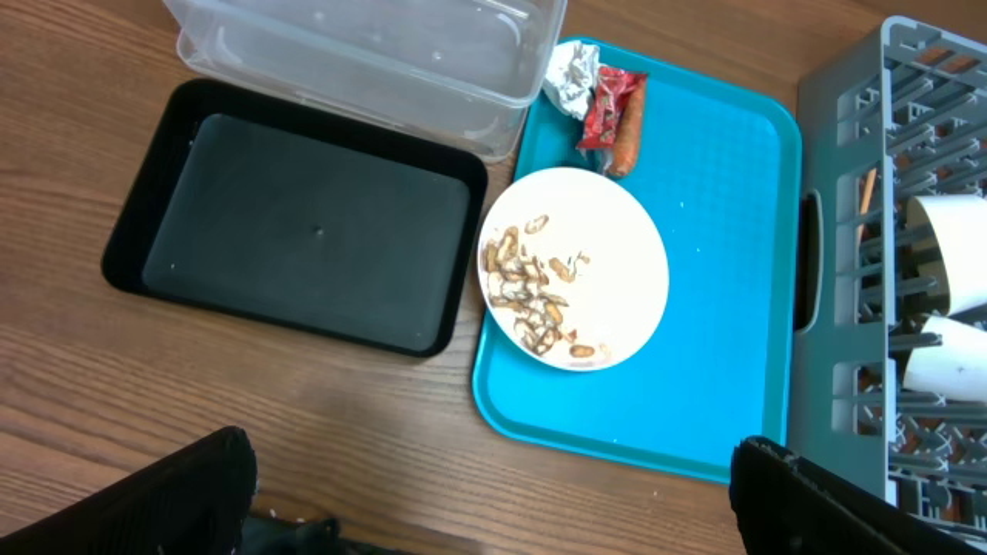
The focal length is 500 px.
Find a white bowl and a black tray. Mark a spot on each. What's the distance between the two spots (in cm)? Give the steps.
White bowl: pixel (602, 225), depth ≈ 47.6 cm
Black tray: pixel (299, 216), depth ≈ 44.1 cm
Difference across the image ≈ 27.4 cm
Depth difference = 47.6 - 44.1 = 3.5 cm
Straight-line distance = sqrt(difference across the image^2 + depth difference^2) = sqrt(27.4^2 + 3.5^2) = 27.6 cm
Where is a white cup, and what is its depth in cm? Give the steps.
Position in the image: (947, 367)
Opposite edges: (943, 394), (960, 324)
Apparent size = sqrt((960 - 943)^2 + (394 - 324)^2) = 72 px
Physical size ≈ 6.7 cm
Depth = focal length * physical size / apparent size = 500 * 6.7 / 72 = 46.5 cm
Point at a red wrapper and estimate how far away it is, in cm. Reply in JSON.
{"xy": [619, 82], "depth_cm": 51.0}
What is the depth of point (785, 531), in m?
0.080
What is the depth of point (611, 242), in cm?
47.6
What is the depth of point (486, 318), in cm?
44.2
